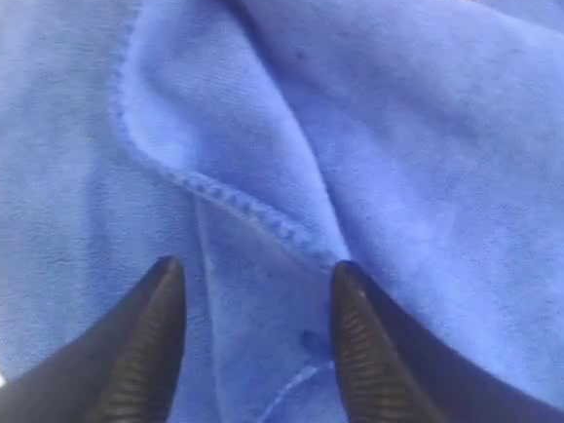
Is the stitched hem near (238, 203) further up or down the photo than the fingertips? up
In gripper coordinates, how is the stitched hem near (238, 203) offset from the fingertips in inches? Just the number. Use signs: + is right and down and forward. -0.2, -0.5, +1.2
